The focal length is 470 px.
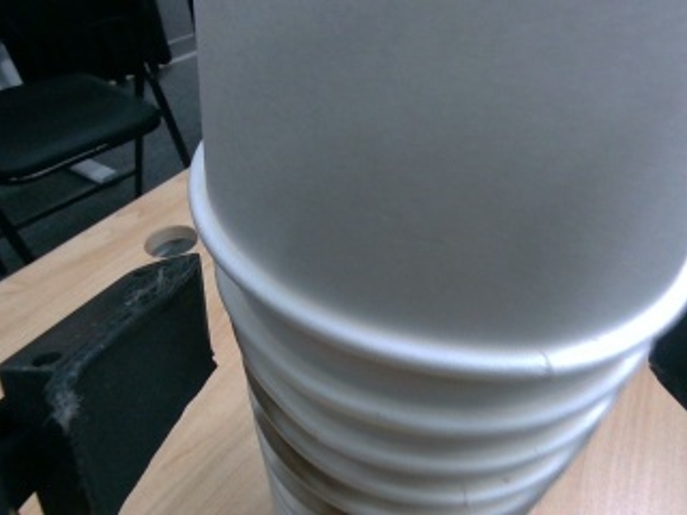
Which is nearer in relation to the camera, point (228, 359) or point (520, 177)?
point (520, 177)

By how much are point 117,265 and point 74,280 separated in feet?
0.118

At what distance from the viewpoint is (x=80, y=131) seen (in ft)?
3.330

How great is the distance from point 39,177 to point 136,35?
17.91 inches

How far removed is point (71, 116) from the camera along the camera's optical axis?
1.072m

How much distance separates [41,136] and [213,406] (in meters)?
0.928

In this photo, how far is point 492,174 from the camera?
0.143ft

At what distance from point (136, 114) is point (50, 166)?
0.210m

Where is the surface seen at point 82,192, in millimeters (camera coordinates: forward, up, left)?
(1565, 211, 833)

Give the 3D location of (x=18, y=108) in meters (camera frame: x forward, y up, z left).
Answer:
(1.108, 0.336, 0.729)

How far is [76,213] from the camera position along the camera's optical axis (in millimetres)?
1517

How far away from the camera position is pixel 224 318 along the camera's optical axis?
390 millimetres

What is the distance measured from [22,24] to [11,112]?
245 mm

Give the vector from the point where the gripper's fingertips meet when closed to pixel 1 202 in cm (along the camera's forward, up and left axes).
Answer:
(142.8, 17.7, 108.3)

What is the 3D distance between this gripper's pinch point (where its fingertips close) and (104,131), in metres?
1.092

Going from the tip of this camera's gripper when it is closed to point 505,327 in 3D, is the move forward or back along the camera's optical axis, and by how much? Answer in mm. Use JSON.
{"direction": "back", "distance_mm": 57}

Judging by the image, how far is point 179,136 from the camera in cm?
122.5

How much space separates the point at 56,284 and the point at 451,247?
46.2cm

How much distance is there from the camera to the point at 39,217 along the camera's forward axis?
139.4 cm

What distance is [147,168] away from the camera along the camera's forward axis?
1.666 metres

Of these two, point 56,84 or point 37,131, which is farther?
point 56,84

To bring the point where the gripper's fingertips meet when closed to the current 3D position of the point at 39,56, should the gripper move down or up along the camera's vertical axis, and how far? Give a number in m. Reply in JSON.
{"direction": "up", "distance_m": 0.637}

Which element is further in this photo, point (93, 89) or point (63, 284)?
point (93, 89)

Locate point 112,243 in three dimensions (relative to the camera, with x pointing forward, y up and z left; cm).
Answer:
(46.9, 1.3, 22.2)

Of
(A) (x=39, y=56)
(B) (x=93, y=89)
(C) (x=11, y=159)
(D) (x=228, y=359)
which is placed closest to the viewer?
(D) (x=228, y=359)

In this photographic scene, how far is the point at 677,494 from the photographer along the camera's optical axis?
27.0cm

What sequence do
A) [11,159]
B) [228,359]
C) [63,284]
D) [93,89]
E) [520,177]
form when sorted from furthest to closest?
[93,89]
[11,159]
[63,284]
[228,359]
[520,177]
